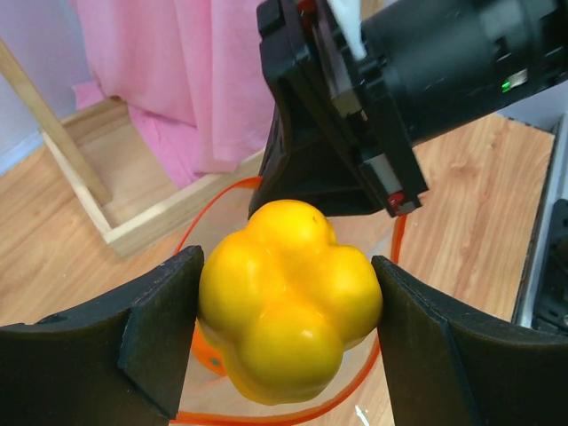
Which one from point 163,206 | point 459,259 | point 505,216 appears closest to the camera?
point 163,206

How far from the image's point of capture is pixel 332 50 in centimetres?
10.8

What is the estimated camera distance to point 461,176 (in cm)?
52.7

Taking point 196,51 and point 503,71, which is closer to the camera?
point 503,71

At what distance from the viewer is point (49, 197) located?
48.7 cm

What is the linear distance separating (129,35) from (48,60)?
0.717 feet

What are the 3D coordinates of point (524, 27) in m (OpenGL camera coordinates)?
(0.076, 0.060, -0.110)

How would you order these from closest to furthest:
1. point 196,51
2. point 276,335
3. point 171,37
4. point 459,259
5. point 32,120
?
point 276,335
point 196,51
point 171,37
point 459,259
point 32,120

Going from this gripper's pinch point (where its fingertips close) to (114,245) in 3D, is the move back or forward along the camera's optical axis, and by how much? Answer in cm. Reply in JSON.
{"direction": "forward", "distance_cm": 25.4}

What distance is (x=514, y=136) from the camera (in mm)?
576

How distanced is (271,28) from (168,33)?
0.297 m

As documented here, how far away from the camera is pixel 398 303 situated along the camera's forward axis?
111mm

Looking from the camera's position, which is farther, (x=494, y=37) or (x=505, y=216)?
(x=505, y=216)

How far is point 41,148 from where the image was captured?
20.99 inches

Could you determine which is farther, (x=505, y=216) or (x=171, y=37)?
(x=505, y=216)

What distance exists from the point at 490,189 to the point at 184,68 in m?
0.458

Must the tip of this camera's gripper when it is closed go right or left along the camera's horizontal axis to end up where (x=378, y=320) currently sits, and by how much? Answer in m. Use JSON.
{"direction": "right", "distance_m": 0.032}

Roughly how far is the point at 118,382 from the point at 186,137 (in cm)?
50.4

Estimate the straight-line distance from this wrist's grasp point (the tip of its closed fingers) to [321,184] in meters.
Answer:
0.046

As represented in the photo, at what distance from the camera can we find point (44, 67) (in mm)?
513

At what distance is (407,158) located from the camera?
0.432 feet

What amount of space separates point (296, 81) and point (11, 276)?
48.1 cm

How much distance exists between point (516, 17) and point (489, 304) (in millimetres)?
395

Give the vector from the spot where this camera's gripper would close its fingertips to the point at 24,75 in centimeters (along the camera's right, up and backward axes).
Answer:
(-24.0, 14.6, -16.2)

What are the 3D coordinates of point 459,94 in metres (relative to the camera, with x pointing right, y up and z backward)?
(0.061, 0.044, -0.123)

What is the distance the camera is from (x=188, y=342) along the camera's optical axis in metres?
0.127

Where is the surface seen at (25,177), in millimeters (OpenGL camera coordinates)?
(-389, 56, -503)
